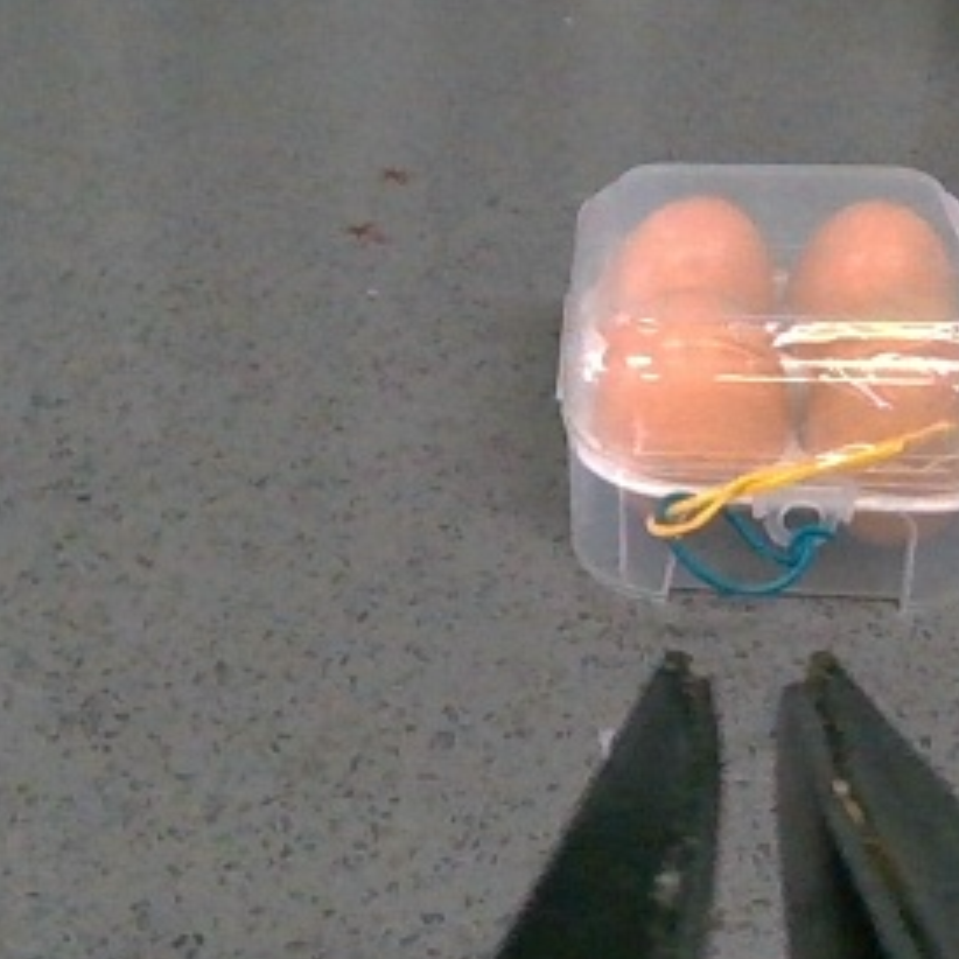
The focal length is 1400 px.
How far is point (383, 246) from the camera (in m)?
0.443
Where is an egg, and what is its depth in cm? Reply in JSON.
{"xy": [691, 246], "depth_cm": 32.5}
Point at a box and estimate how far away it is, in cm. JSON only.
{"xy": [792, 390], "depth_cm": 28.9}
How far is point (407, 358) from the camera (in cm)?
38.5
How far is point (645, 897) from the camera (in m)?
0.073
